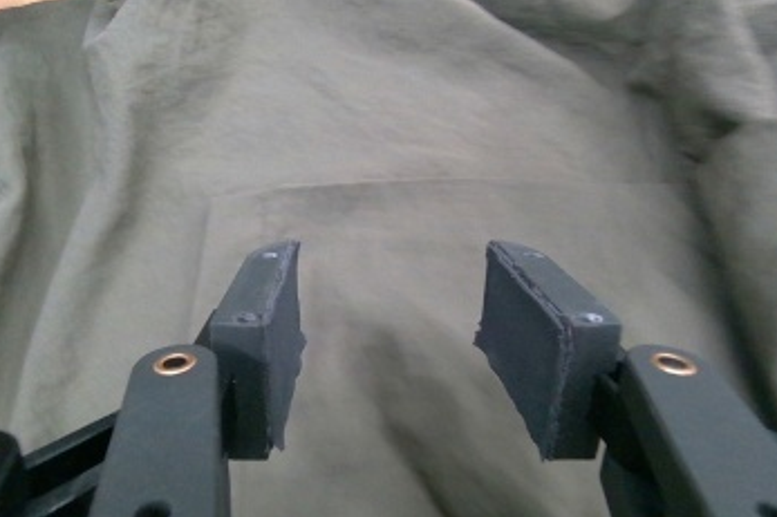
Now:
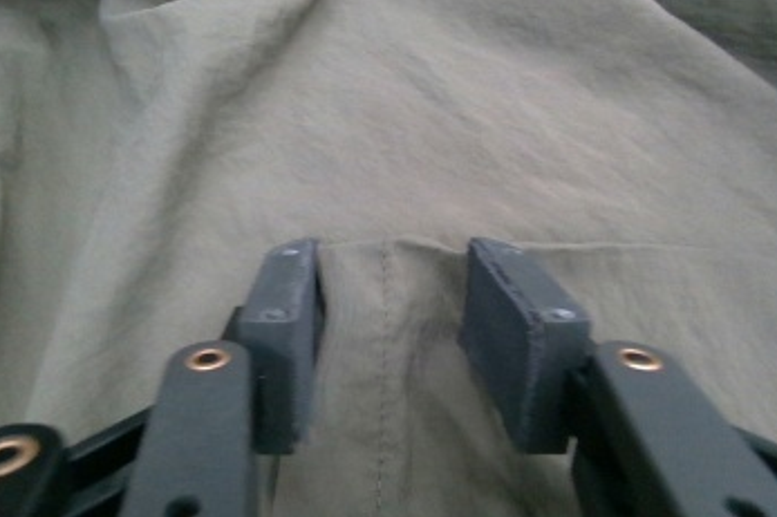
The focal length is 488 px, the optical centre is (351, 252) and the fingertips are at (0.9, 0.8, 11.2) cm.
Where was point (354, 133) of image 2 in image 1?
[267, 124]
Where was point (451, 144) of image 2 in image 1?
[336, 126]
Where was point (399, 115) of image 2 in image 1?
[301, 109]
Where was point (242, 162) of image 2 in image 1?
[187, 150]
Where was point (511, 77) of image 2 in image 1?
[388, 76]
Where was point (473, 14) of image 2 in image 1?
[362, 32]
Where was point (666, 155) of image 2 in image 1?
[495, 120]
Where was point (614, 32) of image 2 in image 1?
[460, 36]
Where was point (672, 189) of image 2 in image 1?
[496, 143]
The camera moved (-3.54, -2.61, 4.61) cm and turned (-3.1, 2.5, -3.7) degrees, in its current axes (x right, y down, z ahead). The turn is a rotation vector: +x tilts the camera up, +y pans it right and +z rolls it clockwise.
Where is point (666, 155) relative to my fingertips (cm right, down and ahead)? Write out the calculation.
Match in image 1: (495, 120)
Lens distortion: small
Corrected for the turn = (495, 120) rotated by (3.1, -2.5, 3.7) degrees = (483, 102)
Shift in x = 483 - 666 = -183 px
Pixels from centre = 483 - 351 = 132 px
Depth = (focal length * move right - pixels from centre * move ahead) / shift = (488 * (-3.54) - 132 * 4.61) / (-183) = (-1727.52 - 608.52) / (-183) = -2336.04 / (-183) = 12.8 cm
Right of the camera = (x - centre x) * depth / focal length = (666 - 351) * 12.8 / 488 = 8.3 cm
Down from the camera = (y - centre y) * depth / focal length = (155 - 252) * 12.8 / 488 = -2.5 cm
From the fingertips = (right, down, depth) - fingertips = (8.3, -2.5, 12.8) - (0.9, 0.8, 11.2) = (7.4, -3.3, 1.6) cm
Is that point where the fingertips would close? no
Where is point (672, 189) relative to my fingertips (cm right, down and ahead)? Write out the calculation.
Match in image 1: (496, 143)
Lens distortion: small
Corrected for the turn = (496, 143) rotated by (3.1, -2.5, 3.7) degrees = (482, 125)
Shift in x = 482 - 672 = -190 px
Pixels from centre = 482 - 351 = 131 px
Depth = (focal length * move right - pixels from centre * move ahead) / shift = (488 * (-3.54) - 131 * 4.61) / (-190) = (-1727.52 - 603.91) / (-190) = -2331.43 / (-190) = 12.3 cm
Right of the camera = (x - centre x) * depth / focal length = (672 - 351) * 12.3 / 488 = 8.1 cm
Down from the camera = (y - centre y) * depth / focal length = (189 - 252) * 12.3 / 488 = -1.6 cm
From the fingertips = (right, down, depth) - fingertips = (8.1, -1.6, 12.3) - (0.9, 0.8, 11.2) = (7.2, -2.4, 1.1) cm
Is that point where the fingertips would close? no
